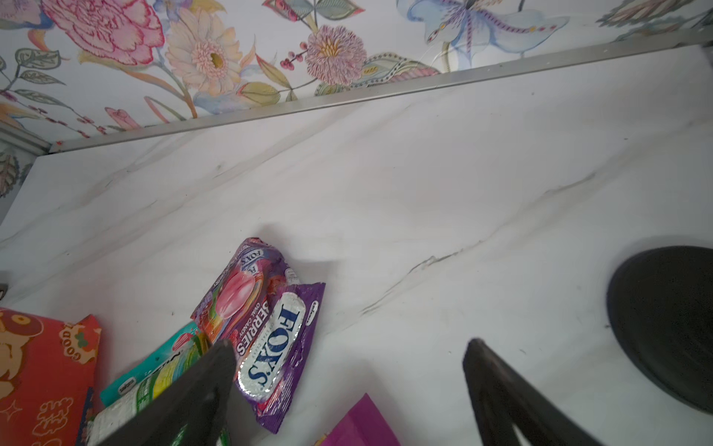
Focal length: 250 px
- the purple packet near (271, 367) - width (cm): 5.3
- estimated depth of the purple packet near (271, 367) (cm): 23.3
